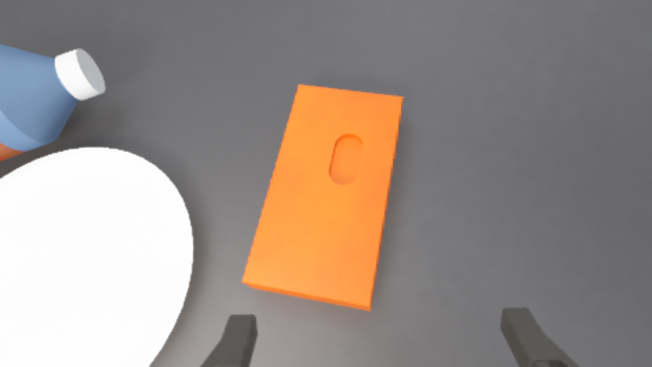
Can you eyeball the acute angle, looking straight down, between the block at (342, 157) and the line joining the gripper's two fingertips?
78°
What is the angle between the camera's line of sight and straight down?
23°
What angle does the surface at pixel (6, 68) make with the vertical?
53°
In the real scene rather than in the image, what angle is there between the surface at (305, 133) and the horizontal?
0°
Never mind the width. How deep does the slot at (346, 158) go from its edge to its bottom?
5 mm
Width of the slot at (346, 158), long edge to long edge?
17 mm
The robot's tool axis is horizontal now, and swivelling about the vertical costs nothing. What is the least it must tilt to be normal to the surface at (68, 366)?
90°
